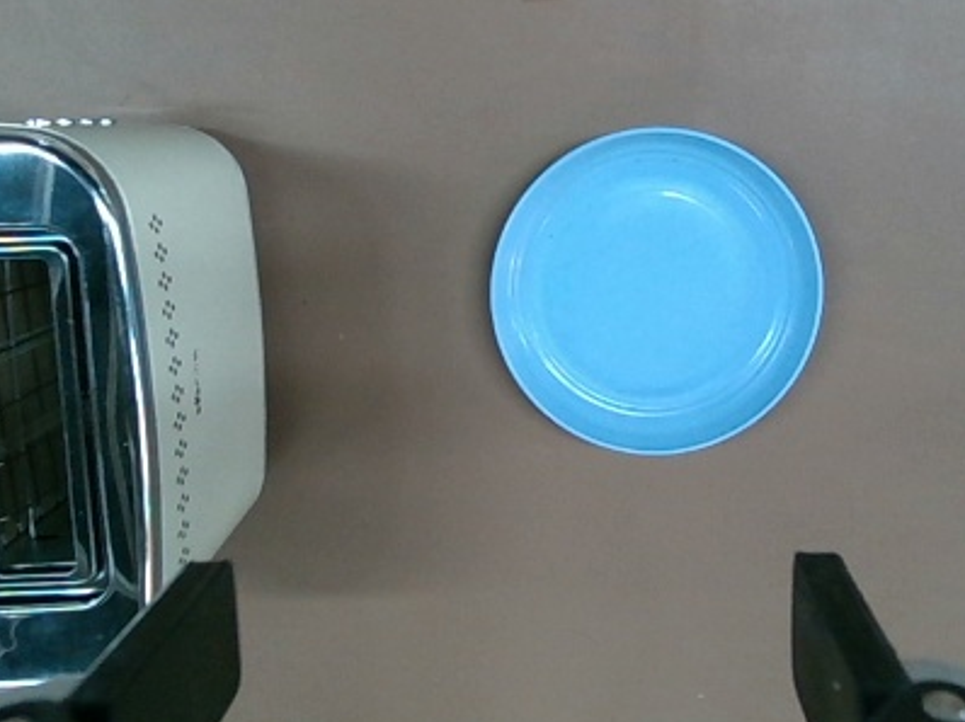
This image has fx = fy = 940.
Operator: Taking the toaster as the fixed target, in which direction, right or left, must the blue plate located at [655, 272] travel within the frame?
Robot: left
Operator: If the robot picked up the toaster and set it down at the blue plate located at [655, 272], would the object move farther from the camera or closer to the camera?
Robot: farther
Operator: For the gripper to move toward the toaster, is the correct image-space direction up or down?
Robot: up
